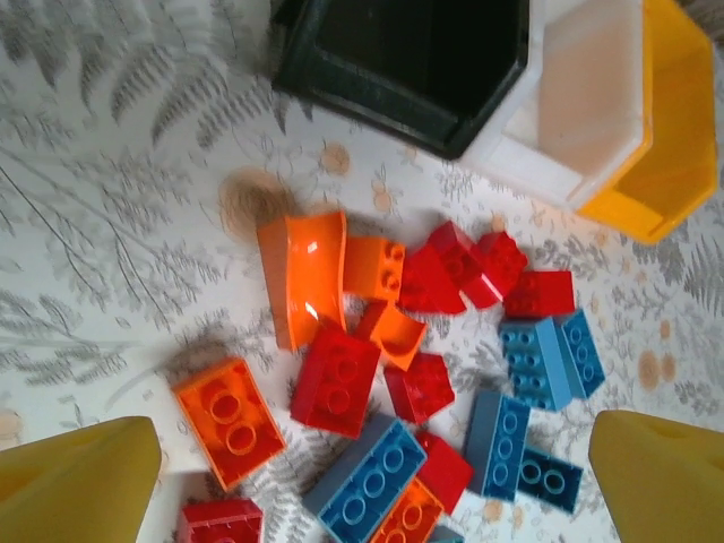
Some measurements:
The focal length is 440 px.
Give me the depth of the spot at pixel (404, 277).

247 mm

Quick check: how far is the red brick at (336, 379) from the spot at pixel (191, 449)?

74 mm

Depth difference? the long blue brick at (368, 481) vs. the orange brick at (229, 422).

39 mm

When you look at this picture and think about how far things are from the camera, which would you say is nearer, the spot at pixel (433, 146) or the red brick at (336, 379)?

the red brick at (336, 379)

